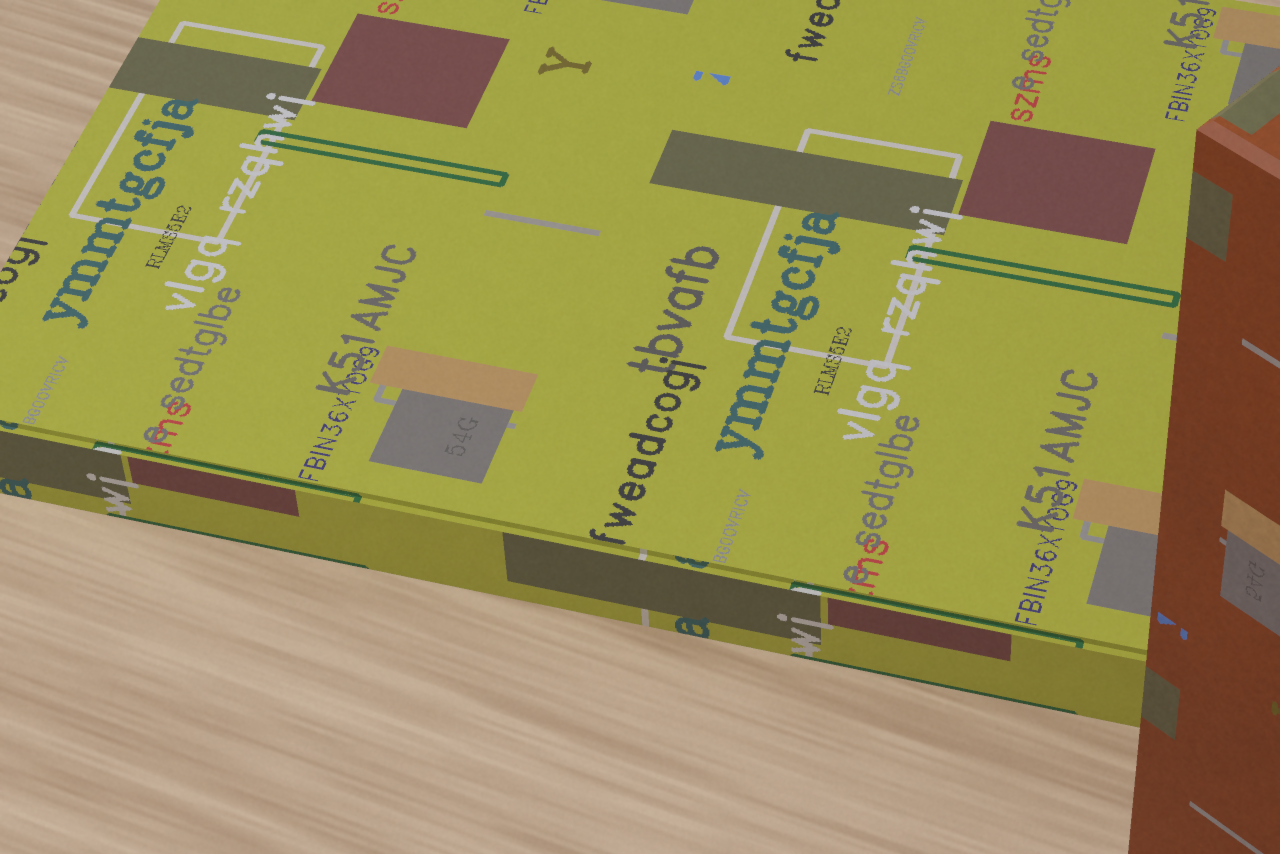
[request] Please tell me the depth of point 1256,67 as seen from the camera. Use m. Tell me briefly.
[reply] Point 1256,67 sits 0.524 metres from the camera.
[request] Depth of point 204,107 from the viewer? Use m. Tell me briefly.
[reply] Measured from the camera, point 204,107 is 0.527 metres away.
[request] Please report the distance between the lens and point 120,699. Use m. Use a full sentence.
[reply] As far as I can tell, point 120,699 is 0.472 metres from the camera.
[request] what's the real distance point 204,107 to point 120,699
Use m. Tell me briefly.
[reply] As the crow flies, point 204,107 to point 120,699 is 0.098 metres.
[request] Tell me the distance between the camera and point 631,466. Use m. Use a full sentence.
[reply] In this image, the depth of point 631,466 is roughly 0.476 metres.
[request] Find the distance between point 10,447 and the camera. Use m. Tell me briefly.
[reply] The depth of point 10,447 is 0.489 metres.
[request] how far between point 10,447 and point 1256,67
Use m. Use a full sentence.
[reply] Point 1256,67 lies at a distance from point 10,447 of about 0.184 metres.
